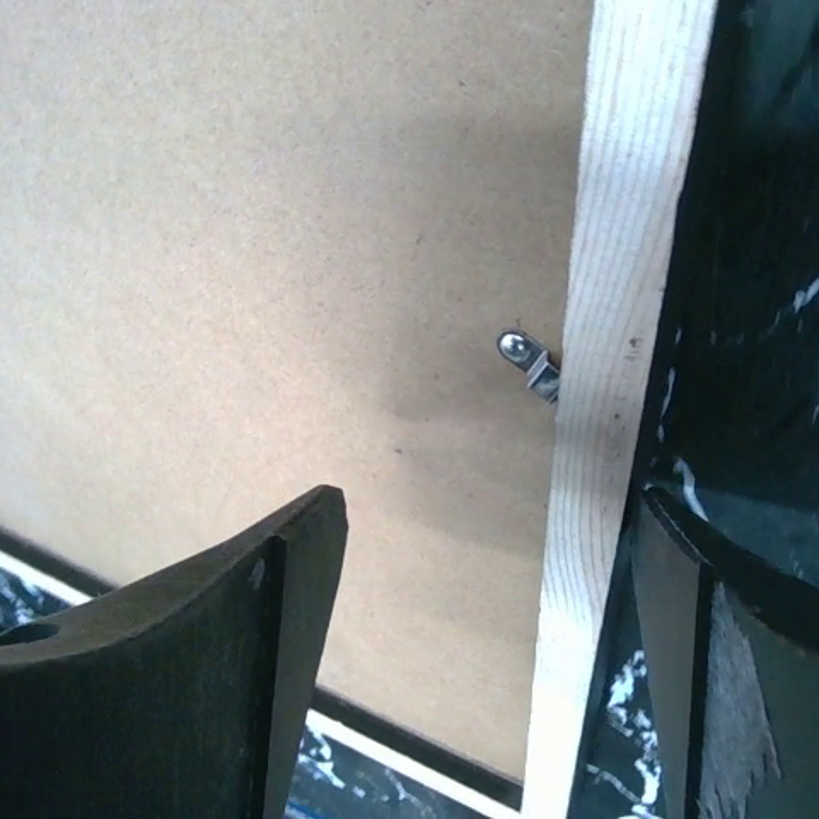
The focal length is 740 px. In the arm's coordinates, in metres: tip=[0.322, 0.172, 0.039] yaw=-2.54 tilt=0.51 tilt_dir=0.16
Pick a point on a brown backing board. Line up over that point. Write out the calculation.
Brown backing board: pixel (185, 220)
Going straight down, the gripper lands at: (528, 441)
Gap right in the image ≈ -0.086 m
Gap up in the image ≈ 0.037 m
Image right, in the arm's axes = (cos(yaw), sin(yaw)) = (cos(-2.54), sin(-2.54)) = (-0.824, -0.566)
Image up, in the arm's axes = (-sin(yaw), cos(yaw)) = (0.566, -0.824)
Move = gap right × image right + gap up × image up = -0.086 × (-0.824, -0.566) + 0.037 × (0.566, -0.824) = (0.092, 0.018) m
Target = tip + move = (0.322, 0.172) + (0.092, 0.018) = (0.414, 0.190) m
Distance to move = √(0.092² + 0.018²) = 0.094 m
Lined up already (within 0.02 m)? 0.094 ≥ 0.02, so no
